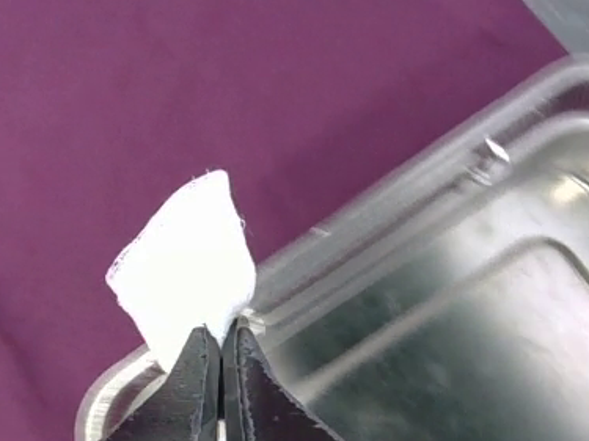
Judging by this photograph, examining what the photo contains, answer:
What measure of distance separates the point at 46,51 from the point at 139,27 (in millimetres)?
50

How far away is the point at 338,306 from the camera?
30.8 cm

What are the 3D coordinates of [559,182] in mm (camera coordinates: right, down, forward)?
(116, -16, 314)

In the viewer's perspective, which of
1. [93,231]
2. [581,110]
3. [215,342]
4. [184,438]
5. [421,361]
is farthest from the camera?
[93,231]

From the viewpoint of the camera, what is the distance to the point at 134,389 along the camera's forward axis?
0.801 ft

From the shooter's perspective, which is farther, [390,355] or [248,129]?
[248,129]

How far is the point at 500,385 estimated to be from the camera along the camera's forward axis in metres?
0.30

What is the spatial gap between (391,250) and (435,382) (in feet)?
0.20

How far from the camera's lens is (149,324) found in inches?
6.34

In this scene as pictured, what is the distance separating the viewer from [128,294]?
0.552ft

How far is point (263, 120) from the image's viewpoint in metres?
0.34

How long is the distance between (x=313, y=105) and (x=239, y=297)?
19.9 centimetres

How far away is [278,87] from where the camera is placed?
34.1 centimetres

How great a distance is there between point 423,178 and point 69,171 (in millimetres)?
176

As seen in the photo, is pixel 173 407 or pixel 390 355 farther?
pixel 390 355

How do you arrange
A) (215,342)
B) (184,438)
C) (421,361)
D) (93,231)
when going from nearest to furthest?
(184,438)
(215,342)
(421,361)
(93,231)

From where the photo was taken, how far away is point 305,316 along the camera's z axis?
0.31 metres

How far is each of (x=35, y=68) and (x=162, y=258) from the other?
0.733 ft

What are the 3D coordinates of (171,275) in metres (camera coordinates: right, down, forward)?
(-0.030, 0.014, 0.164)

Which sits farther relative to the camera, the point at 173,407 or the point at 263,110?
the point at 263,110

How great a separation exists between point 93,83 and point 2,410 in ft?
0.55

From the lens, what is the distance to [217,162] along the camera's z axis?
33.2 centimetres

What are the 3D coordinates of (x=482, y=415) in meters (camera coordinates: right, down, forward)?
(0.081, 0.084, 0.297)
